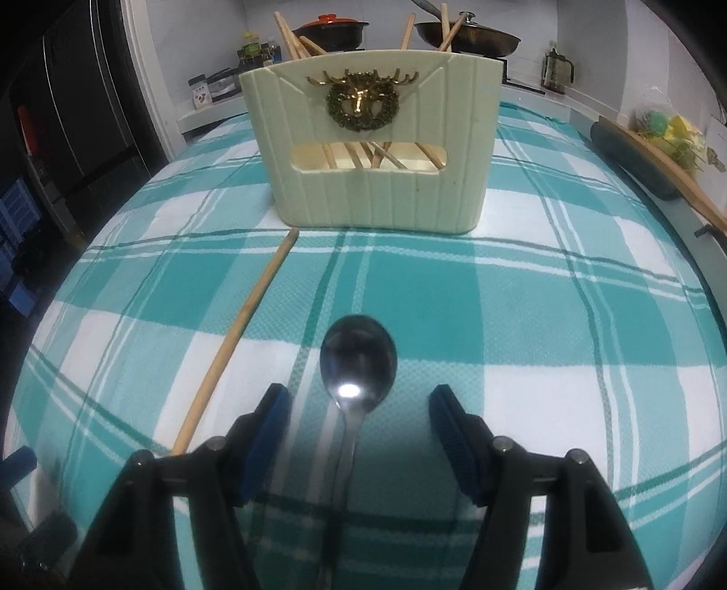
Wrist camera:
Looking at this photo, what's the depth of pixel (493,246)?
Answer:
17.4 cm.
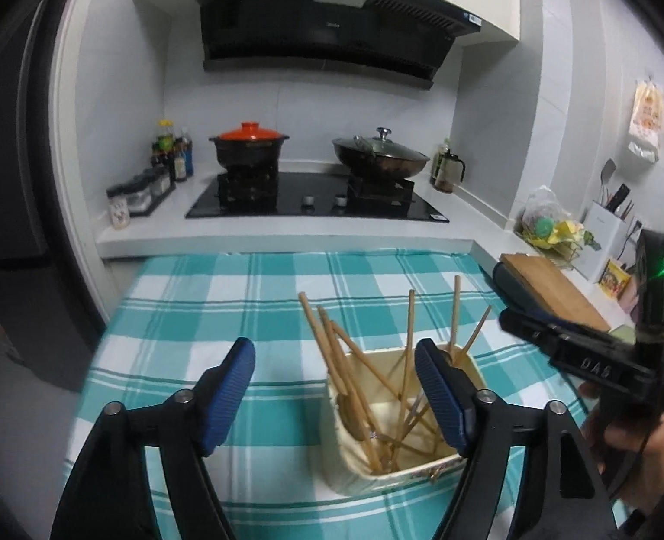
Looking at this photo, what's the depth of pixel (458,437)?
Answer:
6.7 cm.
